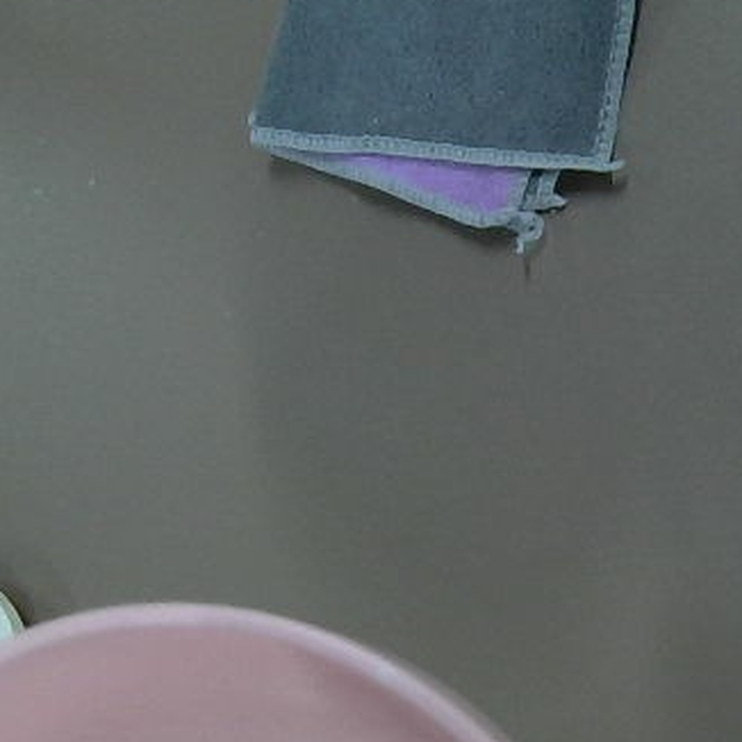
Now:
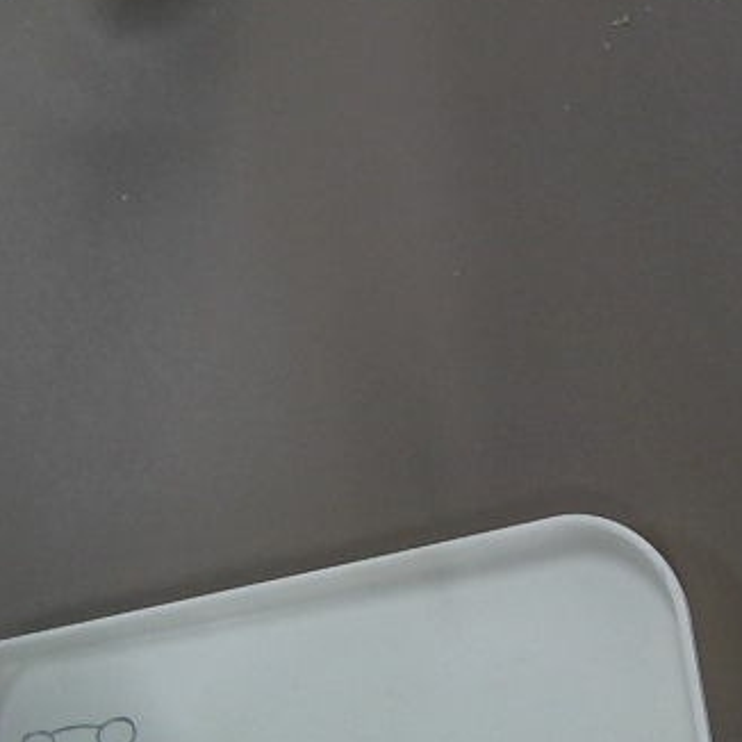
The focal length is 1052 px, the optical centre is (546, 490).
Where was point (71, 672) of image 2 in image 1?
out of view
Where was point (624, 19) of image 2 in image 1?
[37, 195]
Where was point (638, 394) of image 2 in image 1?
[21, 488]
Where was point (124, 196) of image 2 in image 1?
out of view
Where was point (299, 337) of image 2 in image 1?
out of view
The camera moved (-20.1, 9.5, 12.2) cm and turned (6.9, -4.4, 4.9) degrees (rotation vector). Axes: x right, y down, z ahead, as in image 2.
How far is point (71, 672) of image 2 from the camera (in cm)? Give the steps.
Match in image 1: out of view, so can't triangulate
Depth: about 39.7 cm
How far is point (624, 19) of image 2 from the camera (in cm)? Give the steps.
Match in image 1: (37, 195)
Lens distortion: small
With the camera's turn undone = (37, 195) rotated by (-6.9, 4.4, -4.9) degrees = (127, 373)
Disparity in x = 127 - 624 = -497 px
Pixels from centre = 127 - 546 = -419 px
Depth = (focal length * move right - pixels from centre * move ahead) / disparity = (1052 * (-20.1) - (-419) * 12.2) / (-497) = (-21145.2 - (-5111.8)) / (-497) = -16033.4 / (-497) = 32.3 cm
